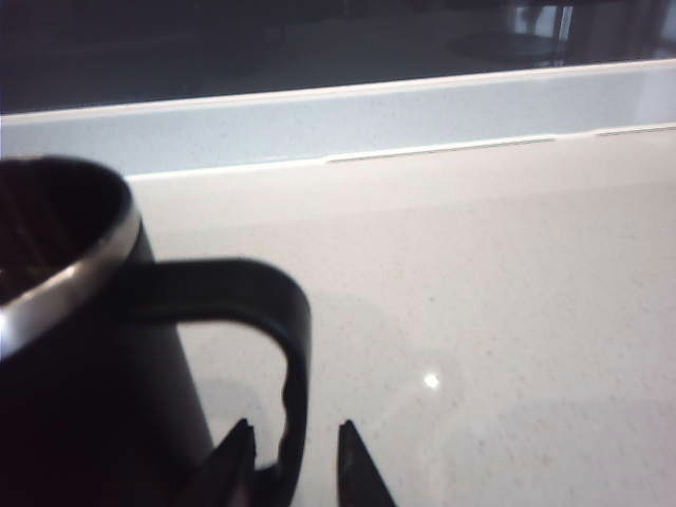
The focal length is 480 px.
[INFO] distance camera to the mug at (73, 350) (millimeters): 75
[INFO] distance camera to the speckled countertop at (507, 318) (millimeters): 225
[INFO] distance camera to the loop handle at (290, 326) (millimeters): 81
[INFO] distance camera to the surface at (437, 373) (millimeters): 198
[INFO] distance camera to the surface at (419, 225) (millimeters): 304
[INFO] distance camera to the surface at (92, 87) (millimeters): 363
